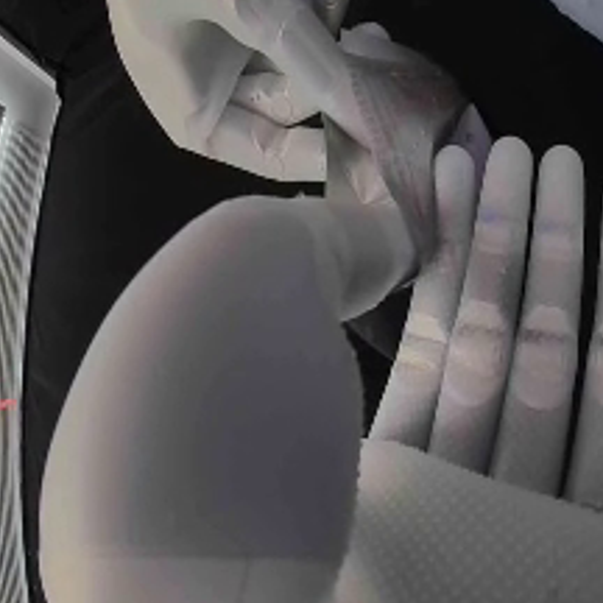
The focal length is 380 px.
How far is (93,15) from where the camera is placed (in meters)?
1.202

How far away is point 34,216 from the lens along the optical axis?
4.431 feet

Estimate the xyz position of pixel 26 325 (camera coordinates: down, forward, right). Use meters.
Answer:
(0.089, 1.260, -1.065)

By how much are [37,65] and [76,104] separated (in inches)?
11.89

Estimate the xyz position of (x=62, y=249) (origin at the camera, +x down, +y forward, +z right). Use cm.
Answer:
(-13.3, 120.7, -85.7)

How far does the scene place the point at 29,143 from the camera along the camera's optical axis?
1342 millimetres

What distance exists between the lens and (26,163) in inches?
52.32

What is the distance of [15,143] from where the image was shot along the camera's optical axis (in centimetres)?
128.2

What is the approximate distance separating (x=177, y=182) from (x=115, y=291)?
30.5 cm

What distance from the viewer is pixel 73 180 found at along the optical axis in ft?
4.099

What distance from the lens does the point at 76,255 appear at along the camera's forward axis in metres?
1.147

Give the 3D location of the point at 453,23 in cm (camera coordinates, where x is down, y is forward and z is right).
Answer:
(-43.4, 61.3, 28.9)

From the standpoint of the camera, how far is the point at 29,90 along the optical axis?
132.7cm

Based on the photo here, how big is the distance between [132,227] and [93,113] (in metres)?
0.578

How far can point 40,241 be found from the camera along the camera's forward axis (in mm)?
1334

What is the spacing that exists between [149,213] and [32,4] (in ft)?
3.292

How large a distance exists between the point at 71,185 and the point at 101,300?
49.6cm
